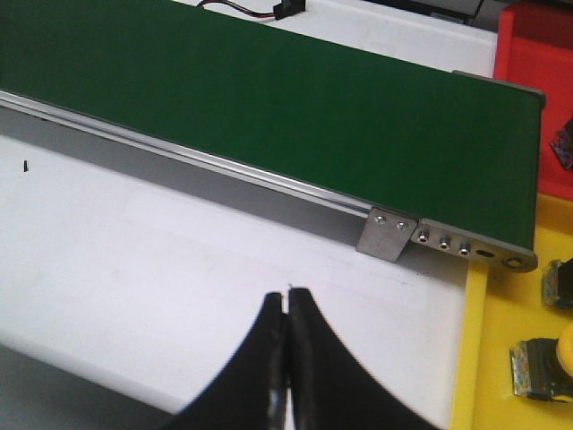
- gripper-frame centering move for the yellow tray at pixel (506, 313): Right by 16.6 centimetres / down by 12.7 centimetres.
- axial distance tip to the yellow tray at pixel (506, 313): 19.4 centimetres.
